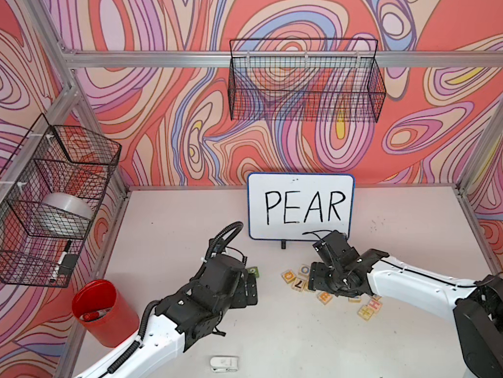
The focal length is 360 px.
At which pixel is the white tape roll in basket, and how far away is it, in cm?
(74, 214), 71.3 cm
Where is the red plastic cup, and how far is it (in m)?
(97, 304), 0.804 m
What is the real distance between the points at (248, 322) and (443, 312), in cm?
52.5
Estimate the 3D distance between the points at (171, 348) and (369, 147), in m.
0.886
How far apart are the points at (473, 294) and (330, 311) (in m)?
0.473
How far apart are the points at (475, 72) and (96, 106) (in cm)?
106.1
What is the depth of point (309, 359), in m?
0.865
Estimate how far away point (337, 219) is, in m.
1.032
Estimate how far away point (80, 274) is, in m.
1.011
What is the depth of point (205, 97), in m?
1.017
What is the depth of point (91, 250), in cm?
107.2
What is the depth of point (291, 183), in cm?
98.8
